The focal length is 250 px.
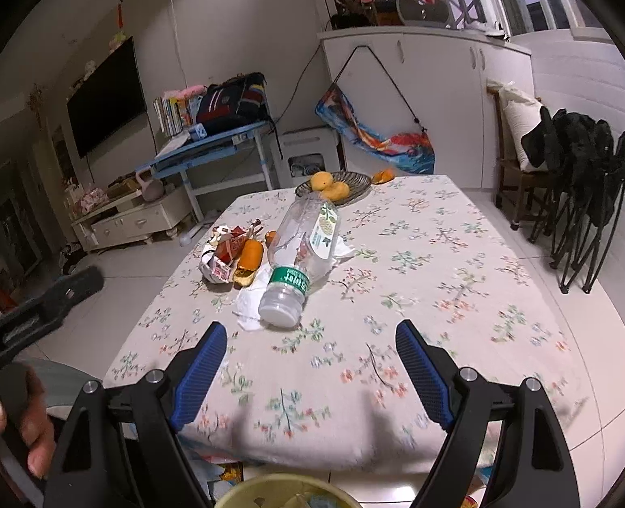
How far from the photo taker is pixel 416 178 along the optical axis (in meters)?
0.477

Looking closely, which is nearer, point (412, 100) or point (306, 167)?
point (412, 100)

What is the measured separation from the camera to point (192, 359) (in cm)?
7.8

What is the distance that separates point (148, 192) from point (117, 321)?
2.828 feet

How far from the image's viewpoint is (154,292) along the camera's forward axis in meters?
1.071

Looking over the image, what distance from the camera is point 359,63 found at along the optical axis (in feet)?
2.983

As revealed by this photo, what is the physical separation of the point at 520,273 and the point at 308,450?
0.274m

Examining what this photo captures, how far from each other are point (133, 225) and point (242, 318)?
1790 mm

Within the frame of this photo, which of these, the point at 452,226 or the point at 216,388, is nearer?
the point at 216,388

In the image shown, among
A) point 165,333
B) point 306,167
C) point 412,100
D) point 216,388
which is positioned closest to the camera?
point 216,388

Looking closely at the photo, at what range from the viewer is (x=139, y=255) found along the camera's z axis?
4.894 feet

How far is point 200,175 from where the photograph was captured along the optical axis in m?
1.529

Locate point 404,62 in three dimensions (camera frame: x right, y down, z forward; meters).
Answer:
(0.435, -0.908, 0.863)

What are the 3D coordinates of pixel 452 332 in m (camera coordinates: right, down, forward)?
(0.120, 0.066, 0.182)

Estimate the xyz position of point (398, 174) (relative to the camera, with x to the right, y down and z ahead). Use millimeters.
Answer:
(440, -408, 1186)

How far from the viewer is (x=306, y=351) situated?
204mm

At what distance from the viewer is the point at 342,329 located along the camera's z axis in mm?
217

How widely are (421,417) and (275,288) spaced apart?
0.529 feet

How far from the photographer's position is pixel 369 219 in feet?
1.230

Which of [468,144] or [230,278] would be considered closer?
[230,278]

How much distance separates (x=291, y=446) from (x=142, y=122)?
2.162m

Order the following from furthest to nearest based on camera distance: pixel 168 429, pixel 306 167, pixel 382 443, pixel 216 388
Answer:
pixel 306 167 → pixel 216 388 → pixel 382 443 → pixel 168 429

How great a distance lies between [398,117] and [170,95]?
4.481 ft
